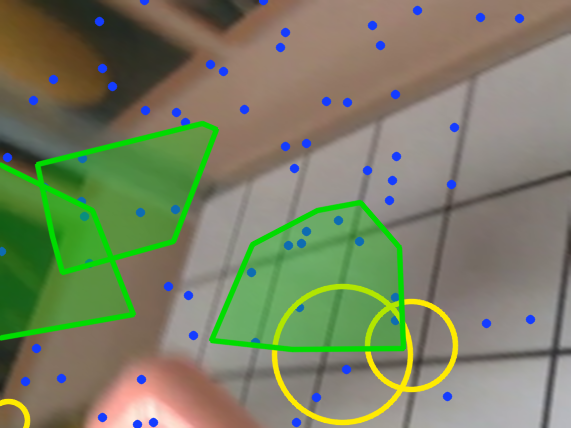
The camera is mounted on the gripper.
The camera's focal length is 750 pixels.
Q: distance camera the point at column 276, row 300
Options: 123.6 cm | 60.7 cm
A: 60.7 cm
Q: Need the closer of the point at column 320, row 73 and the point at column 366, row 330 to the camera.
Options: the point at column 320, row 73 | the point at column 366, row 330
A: the point at column 366, row 330
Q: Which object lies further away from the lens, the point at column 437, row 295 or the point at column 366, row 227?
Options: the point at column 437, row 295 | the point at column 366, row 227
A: the point at column 366, row 227
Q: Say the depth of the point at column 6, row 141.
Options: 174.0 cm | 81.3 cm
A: 81.3 cm
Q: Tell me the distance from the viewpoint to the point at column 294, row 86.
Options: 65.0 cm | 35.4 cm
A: 65.0 cm
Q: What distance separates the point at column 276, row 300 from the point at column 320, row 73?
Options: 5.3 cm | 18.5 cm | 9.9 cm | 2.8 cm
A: 18.5 cm
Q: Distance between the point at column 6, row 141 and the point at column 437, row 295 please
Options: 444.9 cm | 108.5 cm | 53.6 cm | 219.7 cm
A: 53.6 cm
